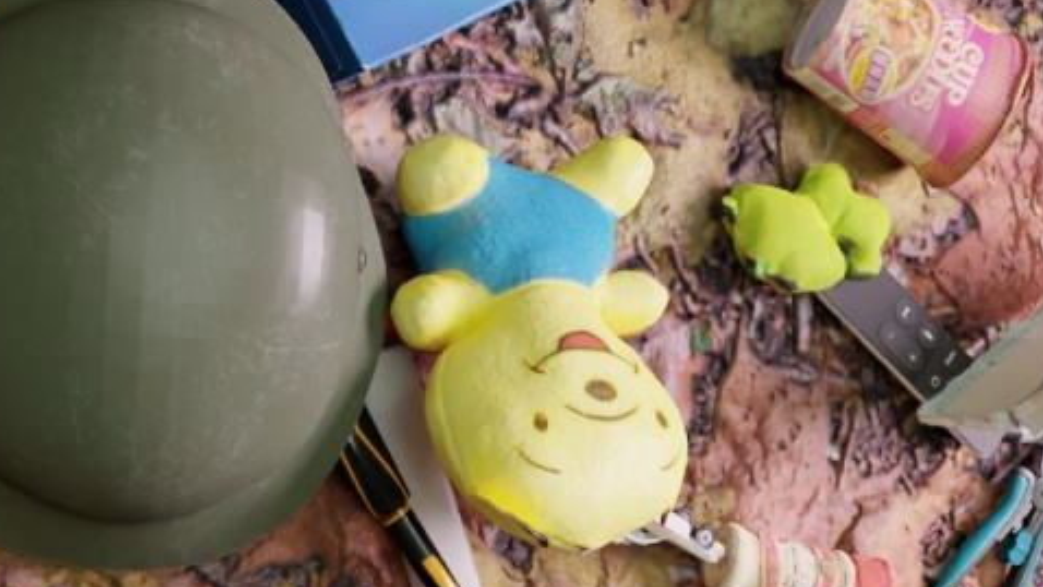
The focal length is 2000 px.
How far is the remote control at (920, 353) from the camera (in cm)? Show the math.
Edge pixels: (841, 281), (999, 443)
True size across the view: about 12.9 cm
Apparent size = sqrt((999 - 841)^2 + (443 - 281)^2) = 226 px
Depth = focal length * true size / apparent size = 2000 * 12.9 / 226 = 114.2 cm
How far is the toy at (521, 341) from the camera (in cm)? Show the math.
Edge pixels: (514, 166), (561, 551)
True size across the view: about 18.5 cm
Apparent size = sqrt((561 - 514)^2 + (551 - 166)^2) = 388 px
Depth = focal length * true size / apparent size = 2000 * 18.5 / 388 = 95.4 cm
